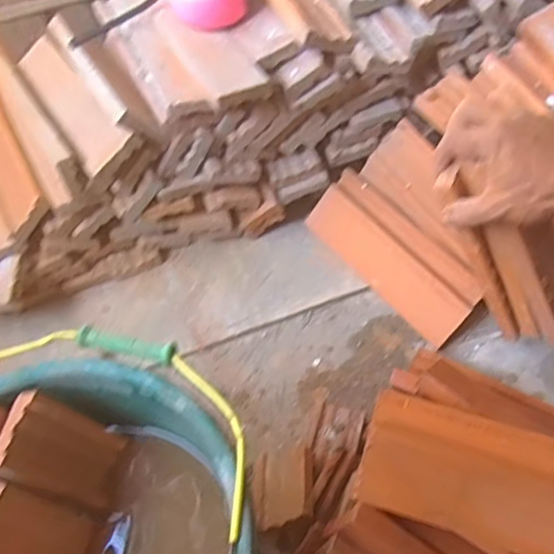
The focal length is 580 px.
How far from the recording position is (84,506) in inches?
19.03

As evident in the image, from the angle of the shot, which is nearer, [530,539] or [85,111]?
[530,539]

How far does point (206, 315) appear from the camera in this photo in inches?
28.97

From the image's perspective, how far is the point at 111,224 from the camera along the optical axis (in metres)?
0.734

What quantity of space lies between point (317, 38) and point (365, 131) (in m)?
0.149

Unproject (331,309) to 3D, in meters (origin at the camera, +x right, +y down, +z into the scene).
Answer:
(0.069, 0.041, 0.718)

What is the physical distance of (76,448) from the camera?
49.1 centimetres

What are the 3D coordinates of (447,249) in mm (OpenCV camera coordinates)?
(203, -32, 678)

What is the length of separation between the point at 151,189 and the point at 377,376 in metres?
0.334

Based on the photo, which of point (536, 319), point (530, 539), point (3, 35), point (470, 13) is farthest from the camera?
point (3, 35)

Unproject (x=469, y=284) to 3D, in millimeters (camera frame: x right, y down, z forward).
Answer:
(224, 8, 654)

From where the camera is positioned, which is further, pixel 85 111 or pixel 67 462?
pixel 85 111

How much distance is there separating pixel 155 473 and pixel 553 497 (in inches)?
13.35

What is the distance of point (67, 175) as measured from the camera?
652mm

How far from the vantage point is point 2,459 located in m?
0.439

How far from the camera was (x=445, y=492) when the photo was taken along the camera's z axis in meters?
0.412

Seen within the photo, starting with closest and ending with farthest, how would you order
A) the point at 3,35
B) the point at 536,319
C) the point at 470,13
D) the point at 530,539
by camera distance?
the point at 530,539 < the point at 536,319 < the point at 470,13 < the point at 3,35

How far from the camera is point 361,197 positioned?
0.724 m

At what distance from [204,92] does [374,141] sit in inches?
8.88

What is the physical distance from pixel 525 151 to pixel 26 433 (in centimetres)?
44.3

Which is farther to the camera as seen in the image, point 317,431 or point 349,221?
point 349,221

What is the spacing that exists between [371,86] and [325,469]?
0.438m

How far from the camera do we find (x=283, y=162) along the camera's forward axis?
2.397 feet
